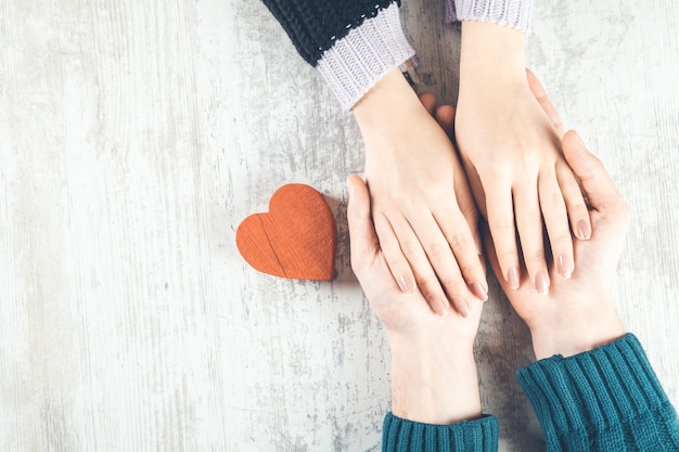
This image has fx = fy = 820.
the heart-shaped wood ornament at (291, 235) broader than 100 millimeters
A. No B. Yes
A
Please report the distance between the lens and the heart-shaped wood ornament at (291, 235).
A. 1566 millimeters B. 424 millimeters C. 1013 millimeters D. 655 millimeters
D
